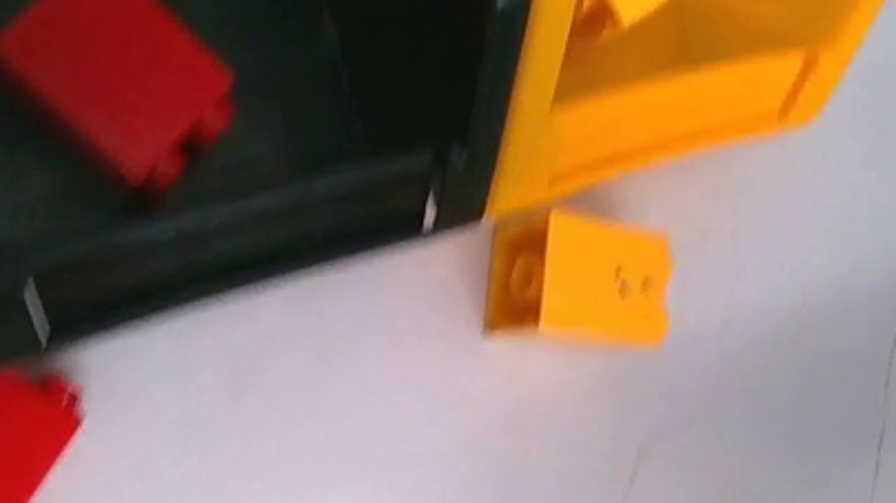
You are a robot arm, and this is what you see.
**Question:** On the image's horizontal axis, does the yellow lego located at (573, 275) fall left or right of the red lego located at (96, 49)?
**Answer:** Right.

**Question:** To reach the yellow lego located at (573, 275) in this image, which way should the red lego located at (96, 49) go vertically?
**Answer:** Down.

**Question:** Is the measured width of the yellow lego located at (573, 275) above 5 centimeters? (Y/N)
**Answer:** N.

